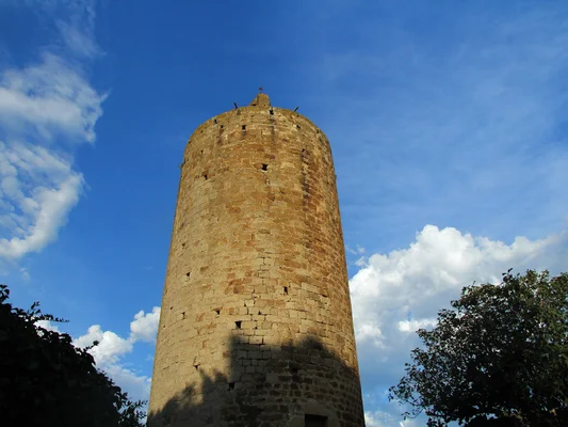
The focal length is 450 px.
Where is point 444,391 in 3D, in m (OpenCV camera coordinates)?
(6.77, 7.47, 19.15)

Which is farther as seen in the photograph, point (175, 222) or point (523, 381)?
point (523, 381)

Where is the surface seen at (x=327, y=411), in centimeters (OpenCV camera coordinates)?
(89, 405, 924)

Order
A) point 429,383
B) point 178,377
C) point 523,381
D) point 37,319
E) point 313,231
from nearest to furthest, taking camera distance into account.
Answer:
1. point 37,319
2. point 178,377
3. point 313,231
4. point 523,381
5. point 429,383

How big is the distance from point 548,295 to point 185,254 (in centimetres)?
1396

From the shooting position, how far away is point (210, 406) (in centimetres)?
884

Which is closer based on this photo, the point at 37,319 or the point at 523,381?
the point at 37,319

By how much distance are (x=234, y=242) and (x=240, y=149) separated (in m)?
2.93

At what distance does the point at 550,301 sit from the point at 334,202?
1007 cm

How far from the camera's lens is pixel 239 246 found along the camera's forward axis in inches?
414

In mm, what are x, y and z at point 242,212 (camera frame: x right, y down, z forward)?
(-1024, -13, 11037)

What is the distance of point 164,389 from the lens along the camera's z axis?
992cm

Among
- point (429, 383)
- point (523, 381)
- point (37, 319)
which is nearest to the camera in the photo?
point (37, 319)

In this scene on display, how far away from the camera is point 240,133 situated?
1260 cm

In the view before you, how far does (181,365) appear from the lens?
974cm

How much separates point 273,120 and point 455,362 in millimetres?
13233

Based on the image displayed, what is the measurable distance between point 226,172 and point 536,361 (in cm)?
1255

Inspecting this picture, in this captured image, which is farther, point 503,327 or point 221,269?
point 503,327

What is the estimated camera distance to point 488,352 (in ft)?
58.3

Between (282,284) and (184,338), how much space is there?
2.51 meters

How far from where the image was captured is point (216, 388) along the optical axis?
8.95 meters

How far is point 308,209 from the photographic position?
38.5ft

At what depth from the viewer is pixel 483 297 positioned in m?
19.1
